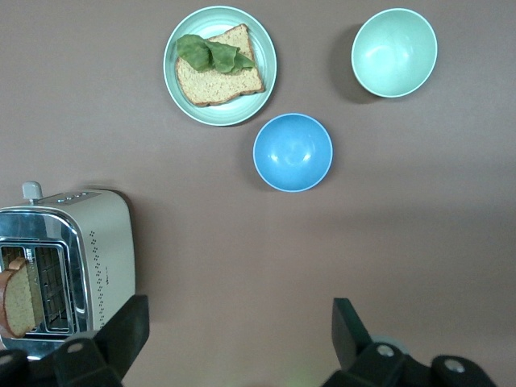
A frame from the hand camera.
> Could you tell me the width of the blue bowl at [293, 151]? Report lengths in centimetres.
13.7 centimetres
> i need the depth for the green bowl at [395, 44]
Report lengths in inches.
20.9 inches
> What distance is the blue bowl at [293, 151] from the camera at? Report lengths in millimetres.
576 millimetres
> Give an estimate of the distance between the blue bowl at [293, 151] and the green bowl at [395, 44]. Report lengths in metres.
0.250 metres
